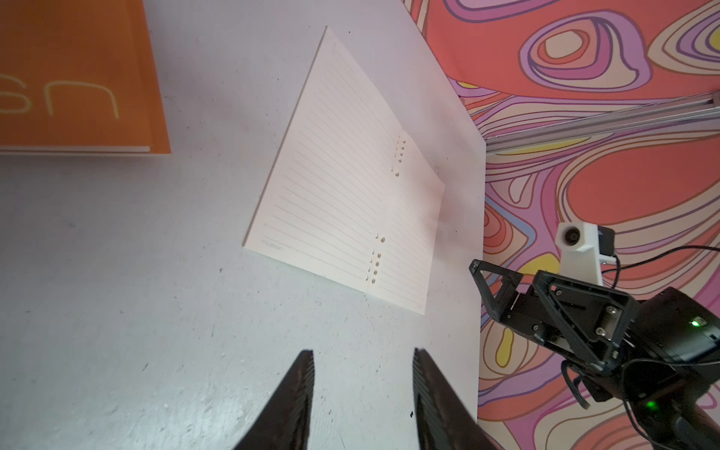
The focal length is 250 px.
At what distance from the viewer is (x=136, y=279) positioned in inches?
5.25

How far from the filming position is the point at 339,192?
24.7 centimetres

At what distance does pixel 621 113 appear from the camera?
569 millimetres

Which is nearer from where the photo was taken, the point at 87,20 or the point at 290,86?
the point at 87,20

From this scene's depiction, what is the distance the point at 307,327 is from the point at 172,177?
0.476 feet

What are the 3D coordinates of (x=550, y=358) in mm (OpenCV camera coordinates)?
(435, 295, 578)

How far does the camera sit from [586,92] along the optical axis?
0.535m

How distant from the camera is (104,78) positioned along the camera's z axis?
0.107 meters

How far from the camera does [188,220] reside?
0.498 ft

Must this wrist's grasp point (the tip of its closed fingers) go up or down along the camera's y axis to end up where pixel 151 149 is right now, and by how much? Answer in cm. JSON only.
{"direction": "up", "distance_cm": 8.3}

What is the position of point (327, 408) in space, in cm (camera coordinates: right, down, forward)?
(-3.1, 16.3, 23.4)

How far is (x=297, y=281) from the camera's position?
210mm

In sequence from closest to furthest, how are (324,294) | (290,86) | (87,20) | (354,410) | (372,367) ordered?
(87,20)
(290,86)
(324,294)
(354,410)
(372,367)

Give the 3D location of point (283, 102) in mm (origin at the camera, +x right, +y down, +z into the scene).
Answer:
(-63, -90, 204)

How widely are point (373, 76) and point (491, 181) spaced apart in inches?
22.68

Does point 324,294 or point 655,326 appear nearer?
point 324,294

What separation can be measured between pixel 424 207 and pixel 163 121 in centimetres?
32.9

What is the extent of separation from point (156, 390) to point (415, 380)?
14.6 centimetres

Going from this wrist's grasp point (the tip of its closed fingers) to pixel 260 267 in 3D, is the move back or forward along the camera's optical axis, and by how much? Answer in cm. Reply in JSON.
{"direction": "forward", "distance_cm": 9.1}

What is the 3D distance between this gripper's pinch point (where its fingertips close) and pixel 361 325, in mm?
186

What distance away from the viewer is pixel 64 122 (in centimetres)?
9.6

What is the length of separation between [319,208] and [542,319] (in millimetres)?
285

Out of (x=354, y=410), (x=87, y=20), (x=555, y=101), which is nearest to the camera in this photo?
(x=87, y=20)

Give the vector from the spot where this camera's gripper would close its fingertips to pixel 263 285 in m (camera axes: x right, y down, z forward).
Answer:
(-0.073, -0.006, 0.092)

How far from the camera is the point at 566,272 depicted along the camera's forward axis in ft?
0.958

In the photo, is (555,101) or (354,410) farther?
(555,101)

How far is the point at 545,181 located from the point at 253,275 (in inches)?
29.24
